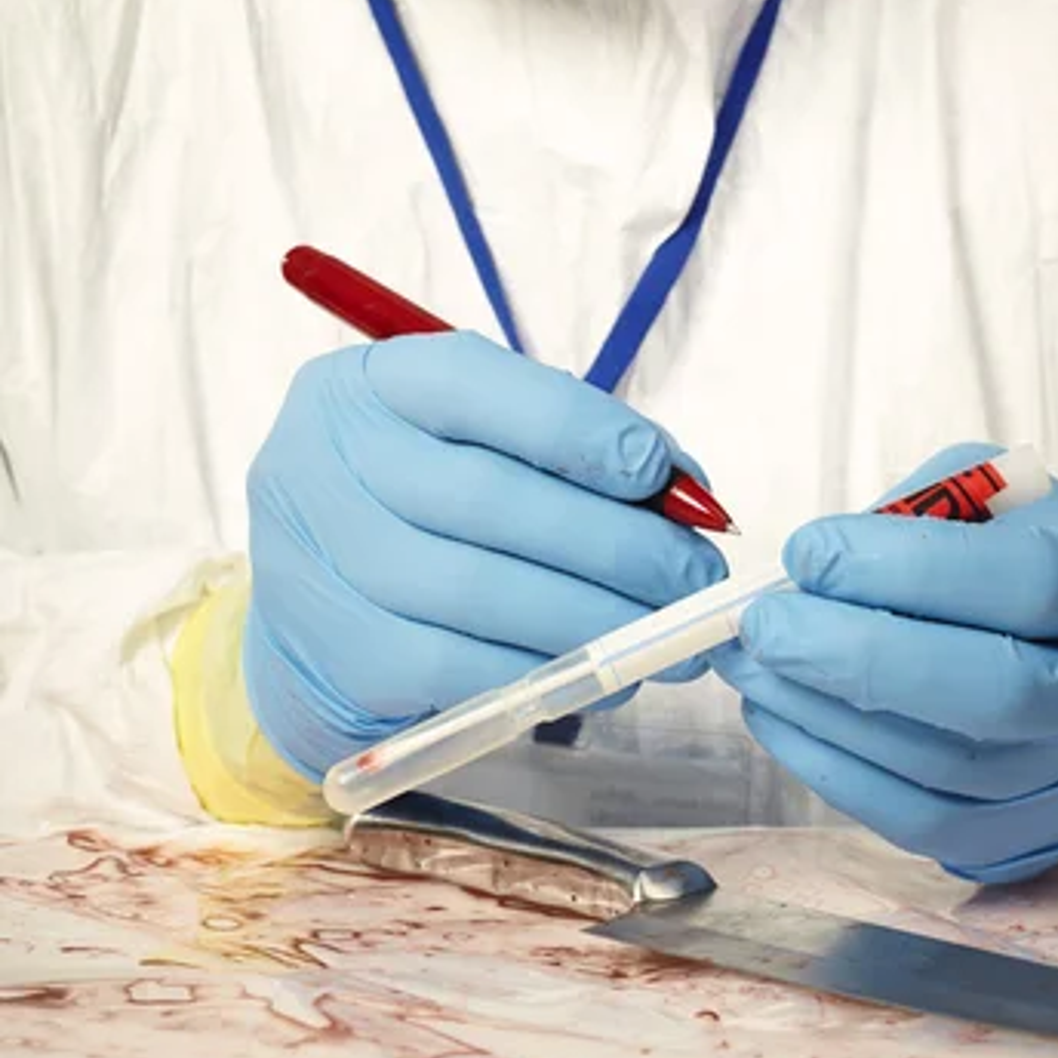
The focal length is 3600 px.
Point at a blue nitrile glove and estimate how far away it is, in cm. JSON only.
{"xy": [976, 675], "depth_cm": 79.0}
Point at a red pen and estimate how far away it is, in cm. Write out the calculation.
Pixel: (416, 321)
Edge pixels: (287, 253), (736, 530)
Size in the image = √((736 − 287)² + (530 − 253)²) = 528 px
Physical size ≈ 12.3 cm
Distance from the camera = focal length × physical size ÷ size in the image = 3600 × 12.3 ÷ 528 = 83.9 cm
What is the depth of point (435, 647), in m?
0.833
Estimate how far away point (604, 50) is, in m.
0.988
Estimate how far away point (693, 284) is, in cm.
97.3
